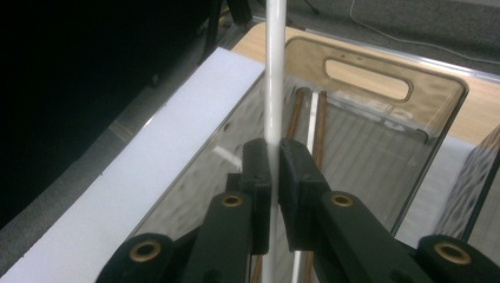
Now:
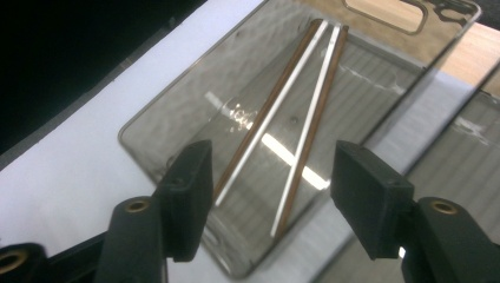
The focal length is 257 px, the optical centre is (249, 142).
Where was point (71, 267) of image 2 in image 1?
on the gripper
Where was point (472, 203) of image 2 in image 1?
out of view
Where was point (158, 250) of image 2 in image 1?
on the gripper
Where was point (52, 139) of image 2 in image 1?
[39, 251]
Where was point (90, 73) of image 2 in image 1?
[78, 142]
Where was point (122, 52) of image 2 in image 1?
[108, 116]
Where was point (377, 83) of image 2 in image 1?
[376, 151]
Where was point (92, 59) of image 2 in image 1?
[79, 128]
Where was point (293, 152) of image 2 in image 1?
hidden
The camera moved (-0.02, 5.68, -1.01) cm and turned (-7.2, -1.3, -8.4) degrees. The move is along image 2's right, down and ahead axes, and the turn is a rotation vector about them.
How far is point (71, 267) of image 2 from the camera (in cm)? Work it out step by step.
Same point in image 1: it moves with the camera, so can't triangulate
Depth by eye: about 6.0 cm
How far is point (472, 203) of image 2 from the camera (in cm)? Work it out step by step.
Same point in image 1: out of view, so can't triangulate
Depth by eye: about 20.1 cm
